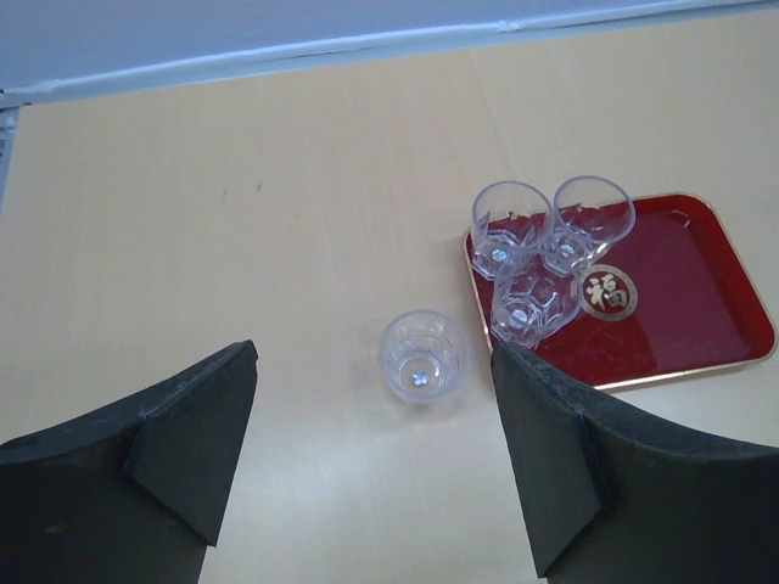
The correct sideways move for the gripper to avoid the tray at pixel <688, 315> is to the left.
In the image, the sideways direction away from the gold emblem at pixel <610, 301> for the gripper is left.
